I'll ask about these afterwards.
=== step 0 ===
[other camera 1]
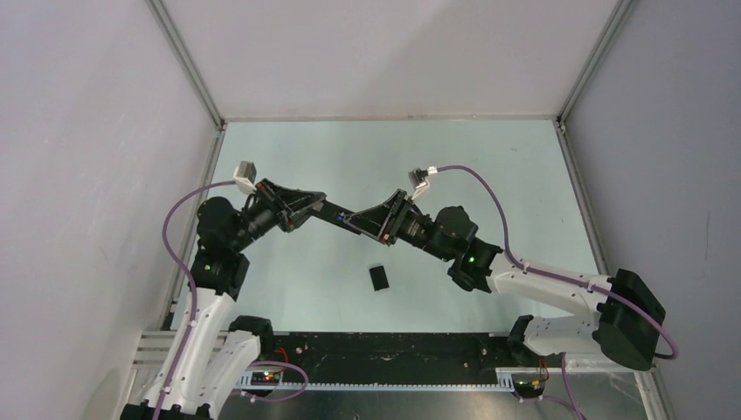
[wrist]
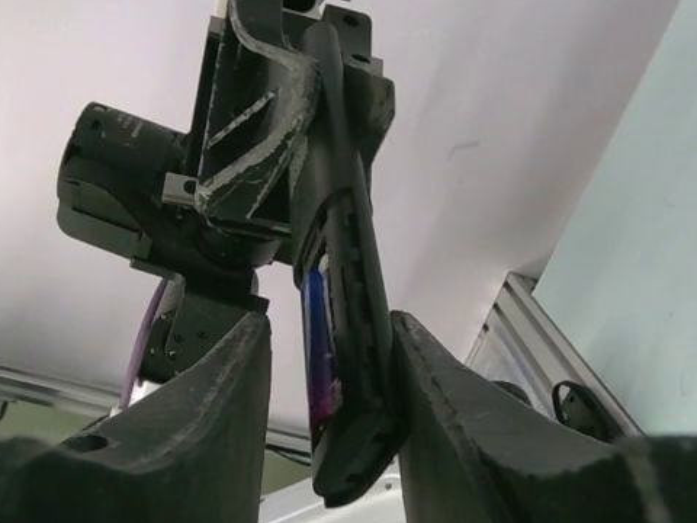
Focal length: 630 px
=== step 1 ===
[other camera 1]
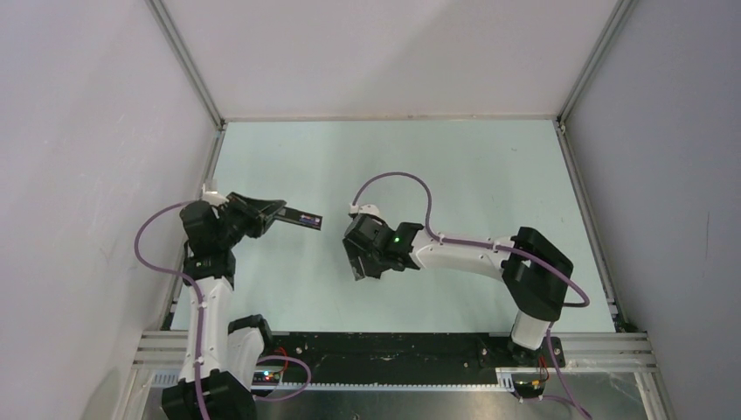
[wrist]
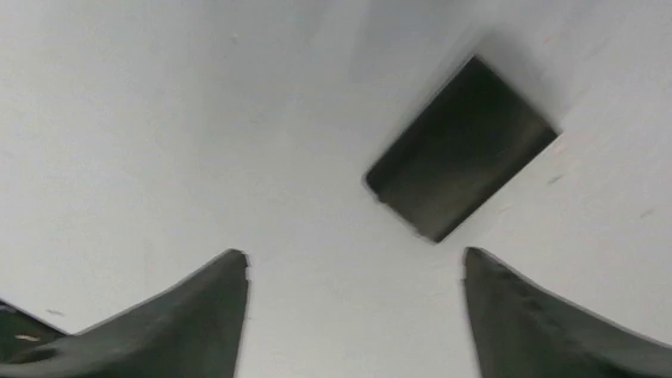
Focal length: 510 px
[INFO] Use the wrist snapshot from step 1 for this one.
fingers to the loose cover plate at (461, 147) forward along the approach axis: 5 cm.
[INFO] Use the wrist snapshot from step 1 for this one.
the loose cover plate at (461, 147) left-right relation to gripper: Right.
